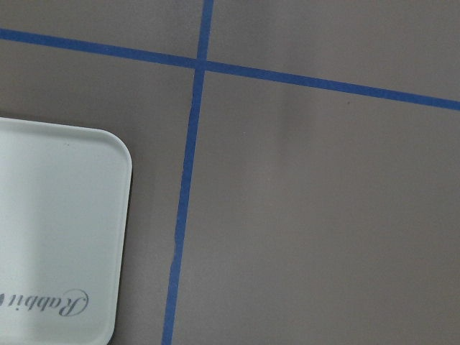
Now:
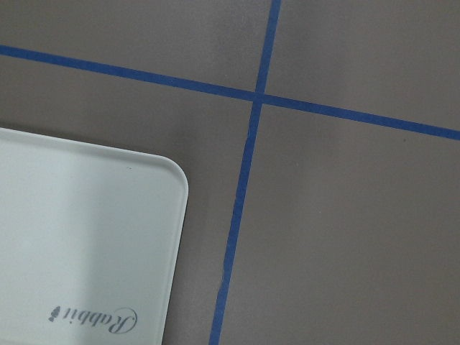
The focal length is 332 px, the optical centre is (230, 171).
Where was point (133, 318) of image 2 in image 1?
[84, 298]
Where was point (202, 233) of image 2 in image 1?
[150, 207]
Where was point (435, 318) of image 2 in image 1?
[382, 273]
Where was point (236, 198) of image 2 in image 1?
[183, 169]
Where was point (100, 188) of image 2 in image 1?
[37, 167]
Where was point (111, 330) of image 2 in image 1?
[61, 314]
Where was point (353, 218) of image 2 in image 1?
[302, 182]
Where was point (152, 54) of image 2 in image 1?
[83, 22]
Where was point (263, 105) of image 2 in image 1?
[206, 72]
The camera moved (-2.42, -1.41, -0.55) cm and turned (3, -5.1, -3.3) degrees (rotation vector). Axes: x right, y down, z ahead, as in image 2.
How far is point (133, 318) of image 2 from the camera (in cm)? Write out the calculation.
Same point in image 1: (84, 298)
Lens distortion: small
Without the rotation = (84, 298) rotated by (-3, 5.1, 3.3) degrees = (108, 306)
Parallax in x = 108 - 133 = -25 px
Pixels from centre = 108 - 230 = -122 px
Depth = (focal length * move right - pixels from centre * move ahead) / parallax = (332 * (-2.42) - (-122) * (-0.55)) / (-25) = (-803.44 - 67.1) / (-25) = -870.54 / (-25) = 34.8 cm
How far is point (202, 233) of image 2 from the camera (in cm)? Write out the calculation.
Same point in image 1: (150, 207)
Lens distortion: small
Without the rotation = (150, 207) rotated by (-3, 5.1, 3.3) degrees = (178, 220)
Parallax in x = 178 - 202 = -24 px
Pixels from centre = 178 - 230 = -52 px
Depth = (focal length * move right - pixels from centre * move ahead) / parallax = (332 * (-2.42) - (-52) * (-0.55)) / (-24) = (-803.44 - 28.6) / (-24) = -832.04 / (-24) = 34.7 cm
